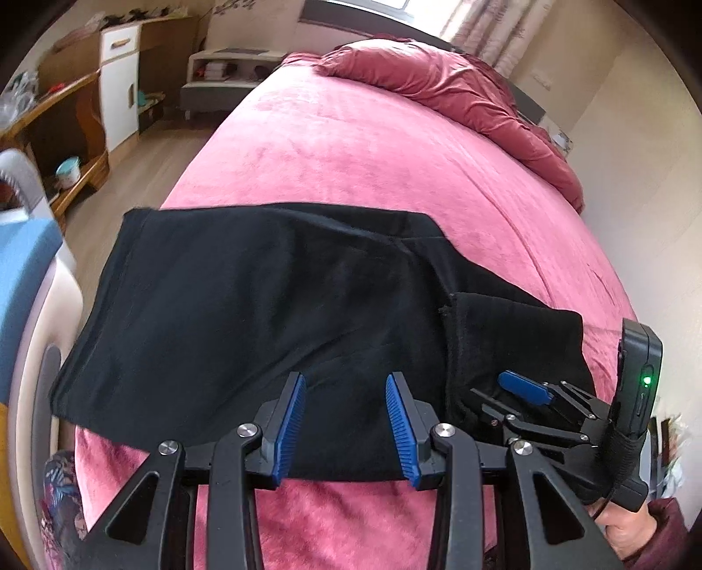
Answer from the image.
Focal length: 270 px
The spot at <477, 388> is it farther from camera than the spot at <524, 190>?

no

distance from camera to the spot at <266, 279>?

20.9 cm

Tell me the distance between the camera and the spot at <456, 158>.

53.2 cm

